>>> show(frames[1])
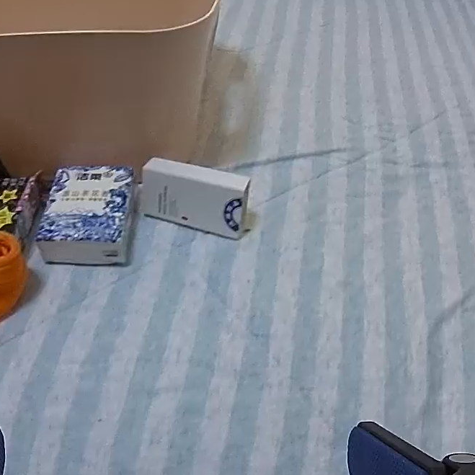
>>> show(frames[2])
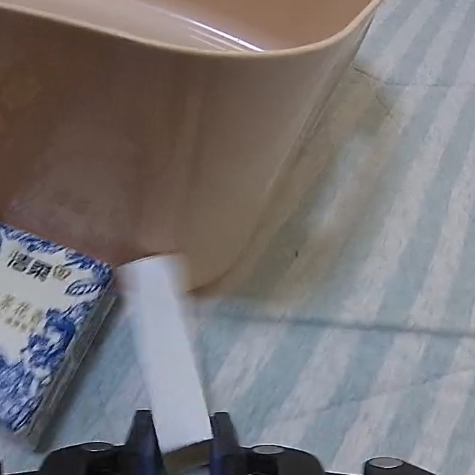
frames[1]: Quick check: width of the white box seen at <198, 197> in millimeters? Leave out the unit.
35
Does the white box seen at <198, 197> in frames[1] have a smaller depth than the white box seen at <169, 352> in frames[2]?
no
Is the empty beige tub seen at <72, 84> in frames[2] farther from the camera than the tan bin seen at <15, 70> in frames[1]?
no
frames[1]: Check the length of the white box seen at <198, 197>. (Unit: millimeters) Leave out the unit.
63
